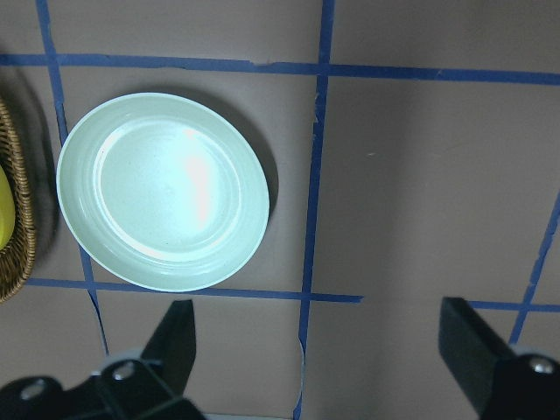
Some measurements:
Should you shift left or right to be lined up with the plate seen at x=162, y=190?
left
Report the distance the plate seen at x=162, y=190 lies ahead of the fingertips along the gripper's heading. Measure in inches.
9.4
